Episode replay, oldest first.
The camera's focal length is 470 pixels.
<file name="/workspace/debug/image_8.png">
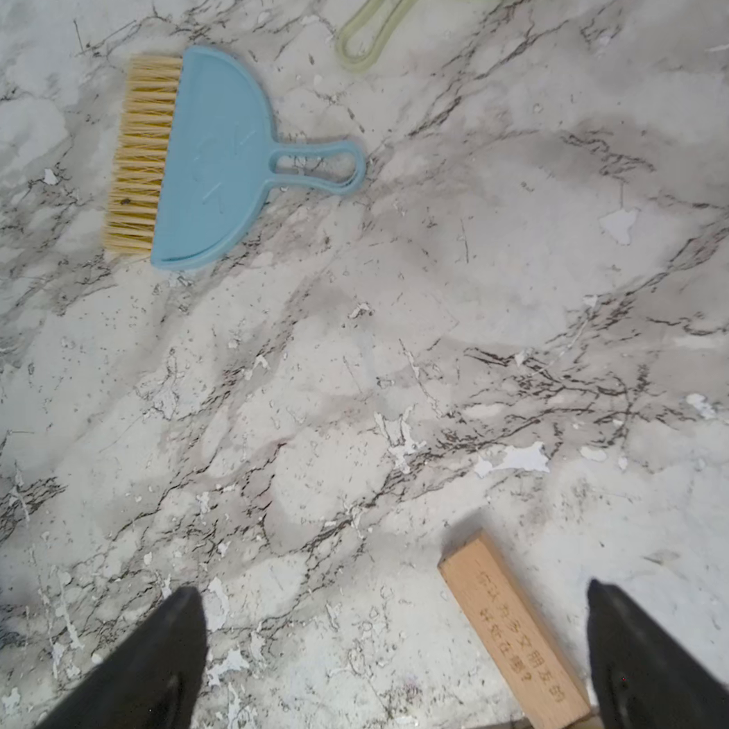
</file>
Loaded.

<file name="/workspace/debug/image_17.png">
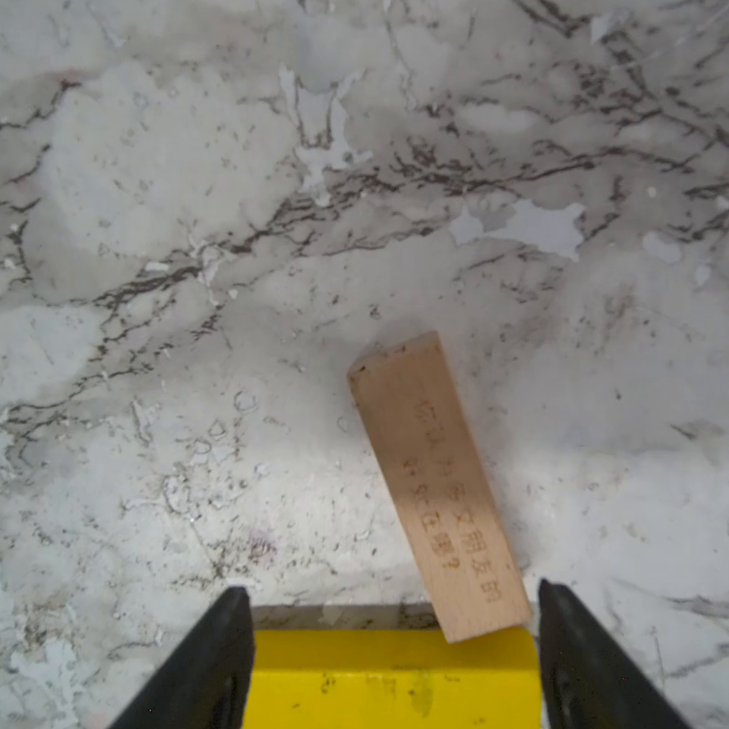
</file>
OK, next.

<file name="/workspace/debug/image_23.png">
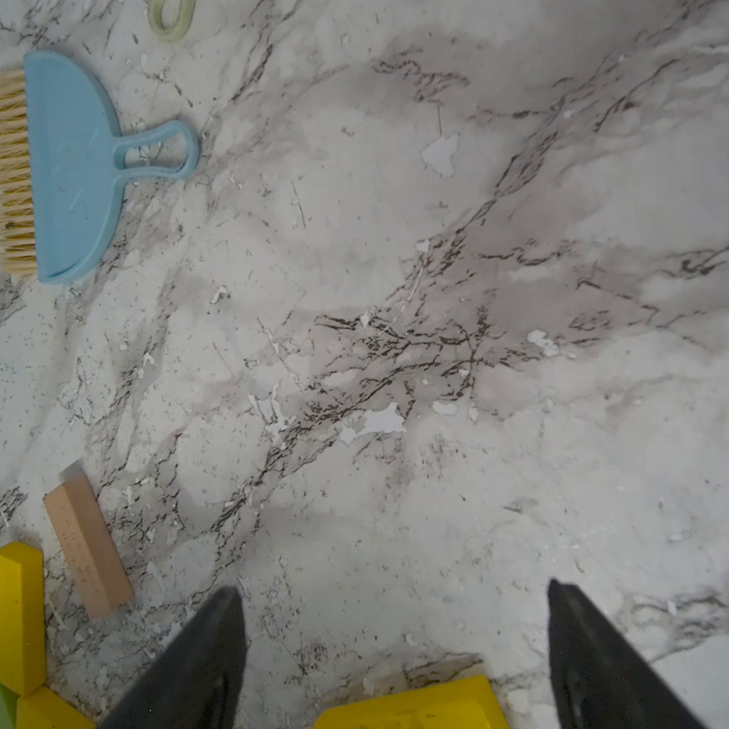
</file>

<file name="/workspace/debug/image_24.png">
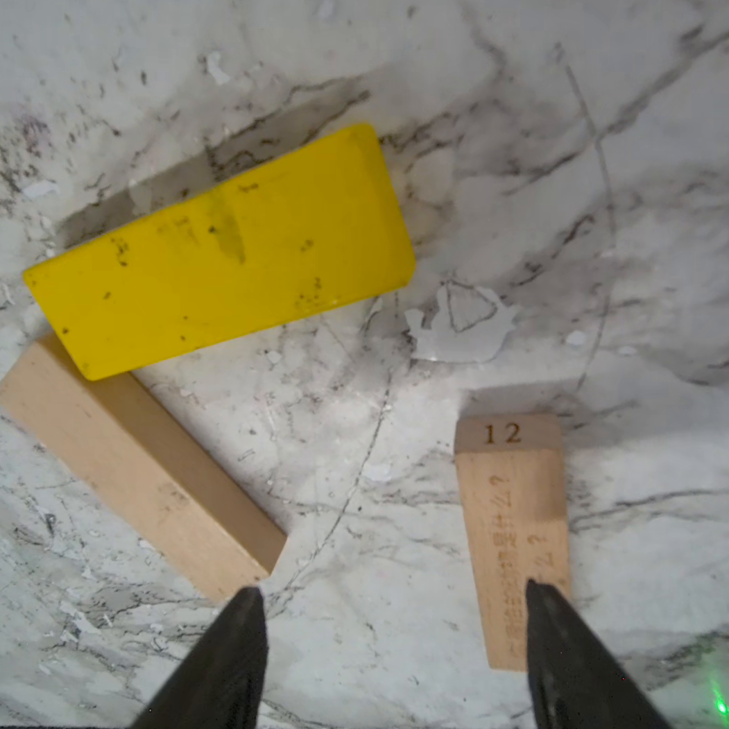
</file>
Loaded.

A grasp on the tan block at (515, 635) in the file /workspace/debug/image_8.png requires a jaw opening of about 0.03 metres.
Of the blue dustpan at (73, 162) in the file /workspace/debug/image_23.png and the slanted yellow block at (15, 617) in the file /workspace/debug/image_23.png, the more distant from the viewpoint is the slanted yellow block.
